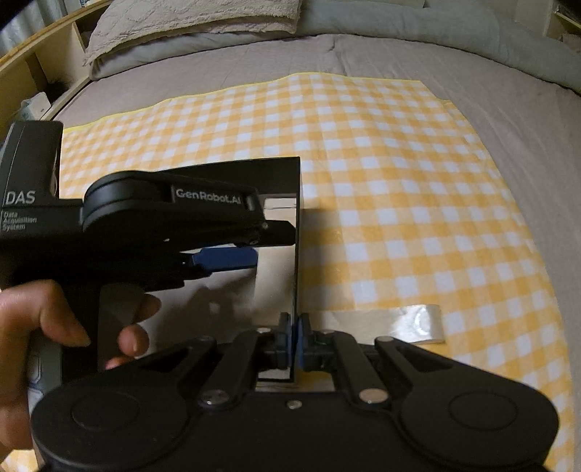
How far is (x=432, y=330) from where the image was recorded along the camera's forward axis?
195mm

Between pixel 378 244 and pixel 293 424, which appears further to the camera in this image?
pixel 378 244

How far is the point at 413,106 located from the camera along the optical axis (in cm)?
37.7

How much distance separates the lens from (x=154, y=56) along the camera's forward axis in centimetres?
58.6

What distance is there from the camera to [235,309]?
0.223 m

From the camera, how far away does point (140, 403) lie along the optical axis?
0.045 meters

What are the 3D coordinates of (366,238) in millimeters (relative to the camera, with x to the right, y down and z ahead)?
(67, -13, 254)

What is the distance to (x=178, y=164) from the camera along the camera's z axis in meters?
0.340

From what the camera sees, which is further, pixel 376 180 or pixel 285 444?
pixel 376 180

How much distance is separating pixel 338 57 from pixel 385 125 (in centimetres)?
30.8

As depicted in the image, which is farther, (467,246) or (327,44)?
(327,44)

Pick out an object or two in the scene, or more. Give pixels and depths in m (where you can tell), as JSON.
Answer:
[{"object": "grey bed", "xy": [526, 120]}, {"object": "yellow checked cloth", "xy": [399, 189], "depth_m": 0.283}]

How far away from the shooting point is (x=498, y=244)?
0.782ft

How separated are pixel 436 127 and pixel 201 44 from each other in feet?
2.296

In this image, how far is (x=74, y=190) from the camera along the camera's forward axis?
1.101ft

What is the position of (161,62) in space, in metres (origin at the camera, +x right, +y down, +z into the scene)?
(-0.416, -0.582, 0.600)

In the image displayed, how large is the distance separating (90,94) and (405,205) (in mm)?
907

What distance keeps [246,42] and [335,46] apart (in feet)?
0.865
